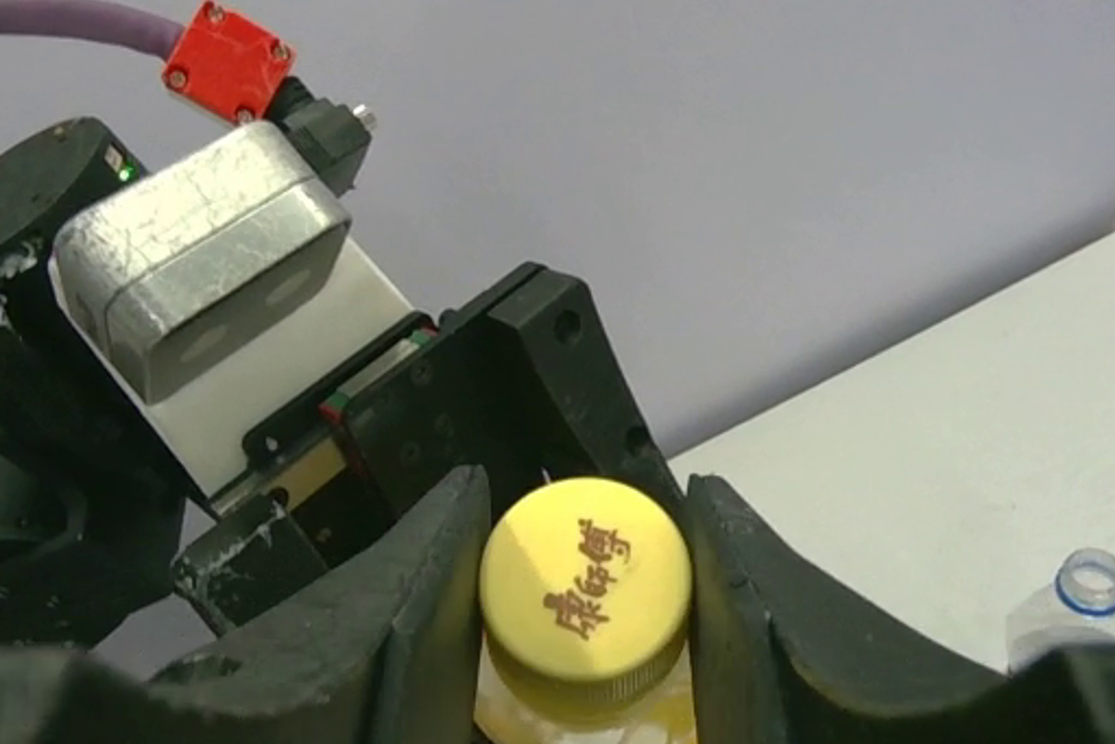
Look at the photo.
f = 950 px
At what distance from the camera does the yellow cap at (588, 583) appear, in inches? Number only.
5.0

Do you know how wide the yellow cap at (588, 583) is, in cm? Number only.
2.8

